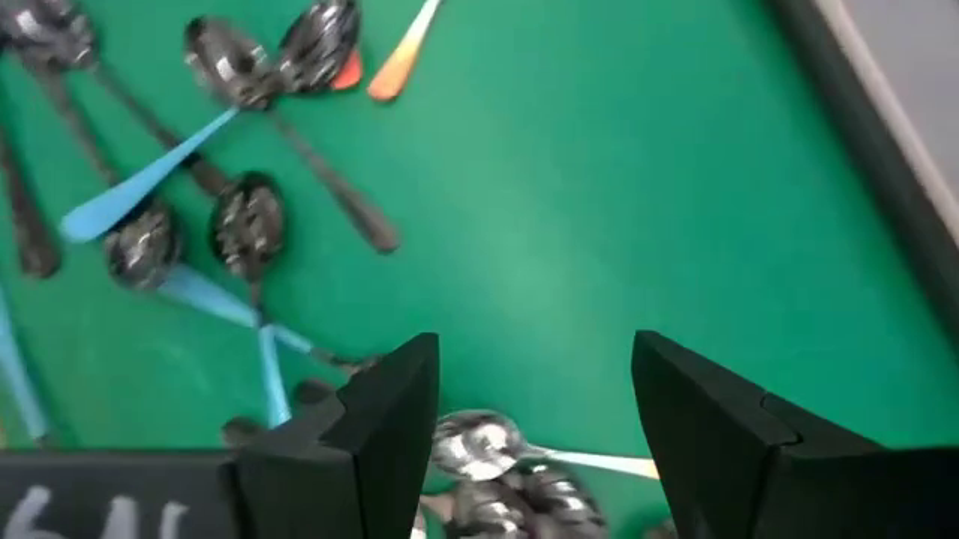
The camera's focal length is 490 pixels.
How far am I from the shiny spoon bowl at (478, 440), measured at the fingertips (inches)? Return JSON.
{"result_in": 5.8}
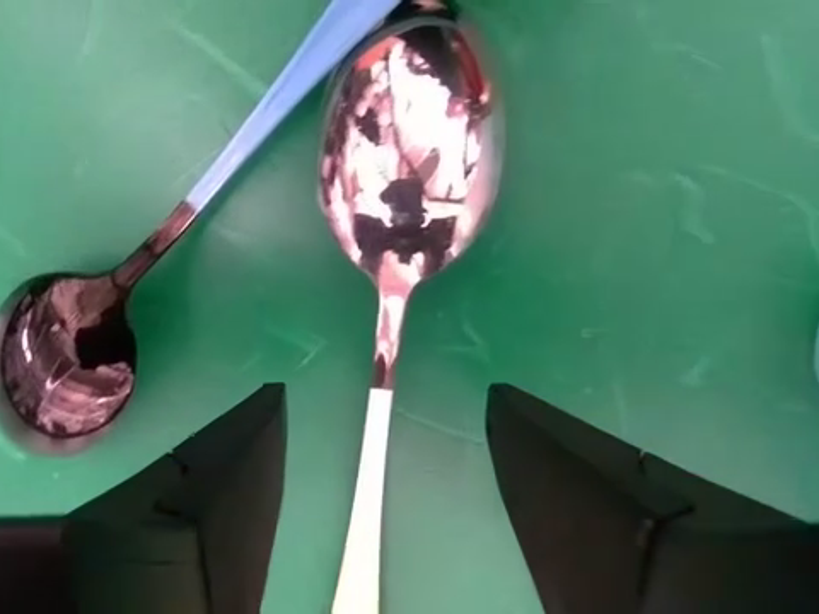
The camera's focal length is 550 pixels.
How far am I from the pale-handled spoon at (408, 145), measured at the fingertips (inches)? Return JSON.
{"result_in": 2.0}
